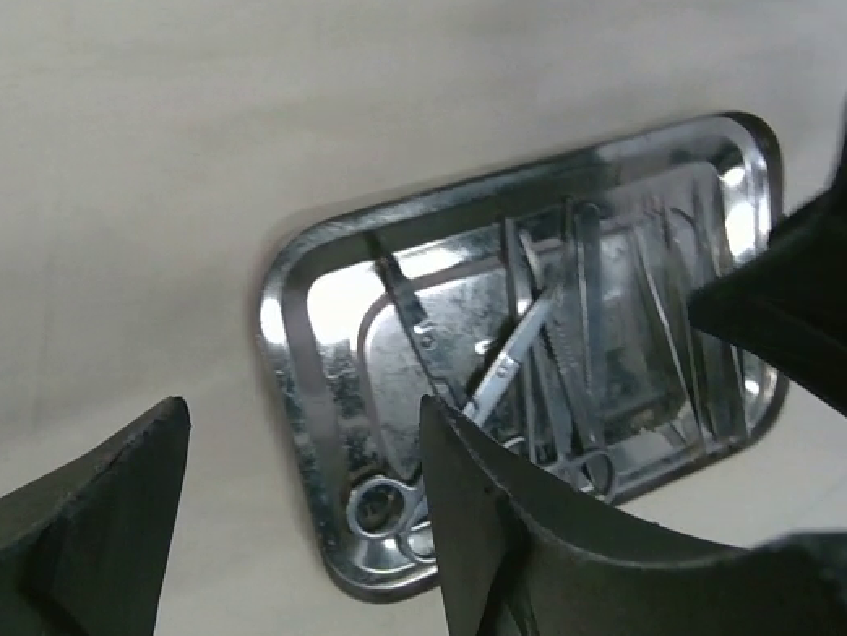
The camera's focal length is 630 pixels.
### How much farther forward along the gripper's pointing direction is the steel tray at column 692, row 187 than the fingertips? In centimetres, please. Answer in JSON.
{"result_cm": 14.2}

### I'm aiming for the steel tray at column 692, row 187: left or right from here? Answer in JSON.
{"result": "right"}

